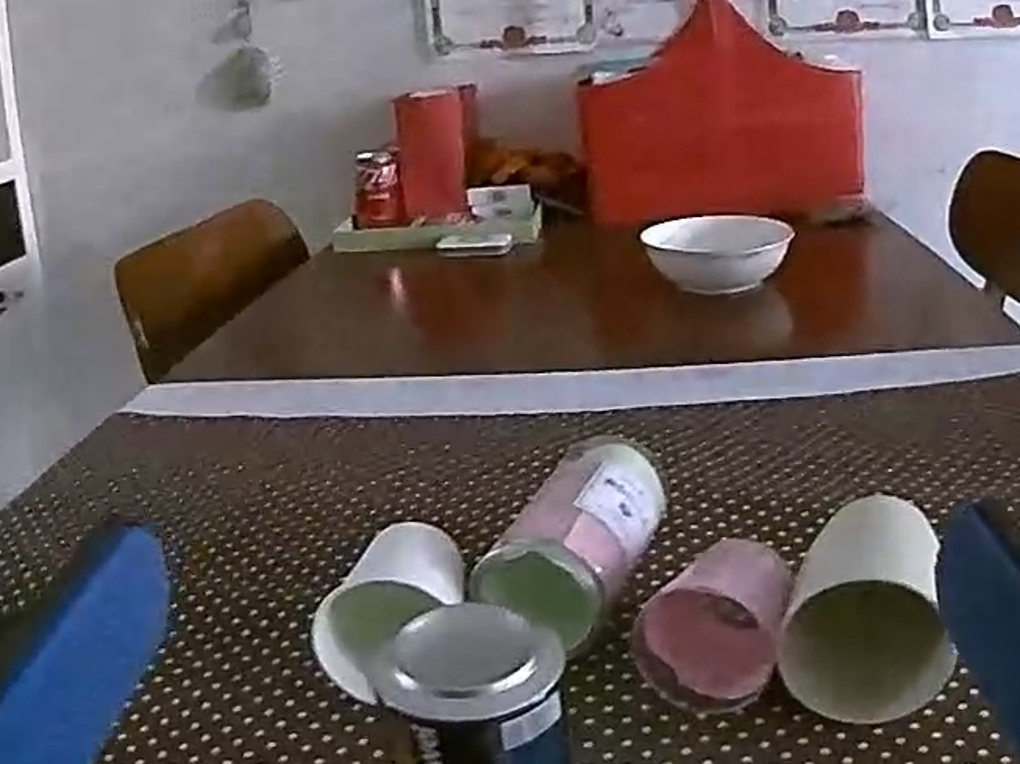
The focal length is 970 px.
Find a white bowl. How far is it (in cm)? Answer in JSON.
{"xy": [697, 263], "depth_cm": 101.8}
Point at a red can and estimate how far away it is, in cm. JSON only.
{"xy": [375, 172], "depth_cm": 143.8}
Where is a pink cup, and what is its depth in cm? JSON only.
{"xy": [705, 644], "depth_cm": 42.2}
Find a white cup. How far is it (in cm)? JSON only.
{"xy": [410, 566], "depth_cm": 43.9}
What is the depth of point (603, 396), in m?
0.78
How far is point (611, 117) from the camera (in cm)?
137.6
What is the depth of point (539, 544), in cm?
45.0
